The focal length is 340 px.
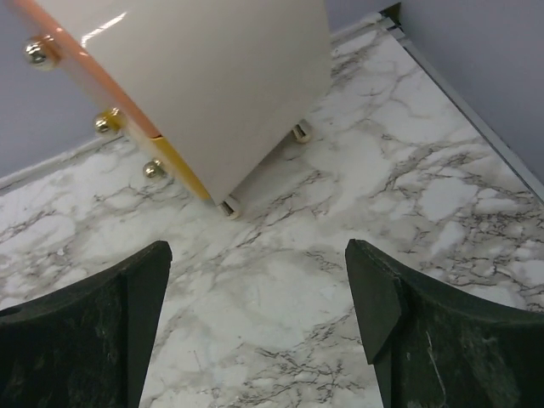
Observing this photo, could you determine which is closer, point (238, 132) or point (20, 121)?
point (238, 132)

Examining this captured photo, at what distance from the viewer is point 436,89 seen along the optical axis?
1.296ft

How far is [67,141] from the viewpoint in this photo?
0.509 m

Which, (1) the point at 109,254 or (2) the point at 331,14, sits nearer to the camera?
(1) the point at 109,254

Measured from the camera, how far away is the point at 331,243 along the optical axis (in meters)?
0.339

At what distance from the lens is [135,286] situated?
0.359 feet

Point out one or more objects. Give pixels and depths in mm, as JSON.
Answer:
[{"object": "drum", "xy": [195, 76], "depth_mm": 214}]

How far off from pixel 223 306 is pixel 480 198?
0.903 feet

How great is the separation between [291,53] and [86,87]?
171mm

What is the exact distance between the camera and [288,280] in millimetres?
333

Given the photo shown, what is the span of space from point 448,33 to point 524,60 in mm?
118

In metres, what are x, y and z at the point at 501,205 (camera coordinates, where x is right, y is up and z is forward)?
(0.217, 0.000, 0.315)

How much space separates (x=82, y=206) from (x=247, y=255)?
0.256m

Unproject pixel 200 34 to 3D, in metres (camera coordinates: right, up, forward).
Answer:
(-0.046, 0.107, 0.209)

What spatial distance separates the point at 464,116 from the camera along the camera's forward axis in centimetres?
38.2

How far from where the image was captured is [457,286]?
0.958ft

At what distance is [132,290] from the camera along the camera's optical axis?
107 mm

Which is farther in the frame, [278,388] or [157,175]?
[157,175]
